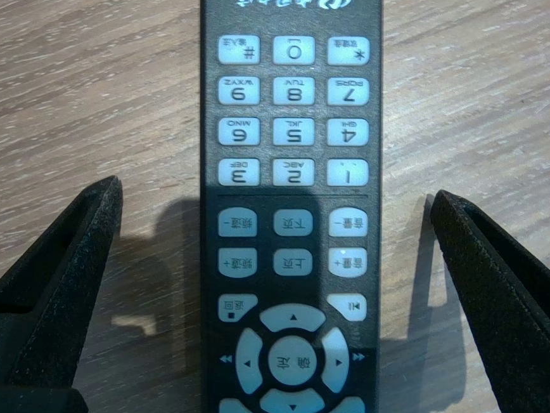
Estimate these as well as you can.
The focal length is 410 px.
Q: How far away does pixel column 36, row 21 sit from the point where this was shot? A rough figure will do. Say it as you would aloud.
A: Thirteen centimetres.
Q: How far does pixel column 36, row 44 lie from the point of view of this shot? A rough figure will do. Say it as you would aloud.
A: Thirteen centimetres.
Q: Range to the remote control near column 291, row 136? A rough figure will do. Say it as you would aloud.
A: Eleven centimetres.
Q: Let me know whether pixel column 281, row 110 is farther from the camera than 20 centimetres. Reply YES or NO.
A: NO.
Q: Please estimate how far pixel column 281, row 110 lies from pixel column 36, row 21. A rough figure will do. Say it as you would aloud.
A: Eight centimetres.
Q: Where along the depth axis is pixel column 61, row 186, counting from the camera? A rough figure will do. Say it as you would aloud.
A: Thirteen centimetres.
Q: Between pixel column 276, row 118 and pixel column 212, row 288, how far is it? A rough figure will do. Say it as you would aloud.
A: Five centimetres.
Q: depth of pixel column 276, row 118
A rough figure will do. Say it as you would aloud.
A: Eleven centimetres.
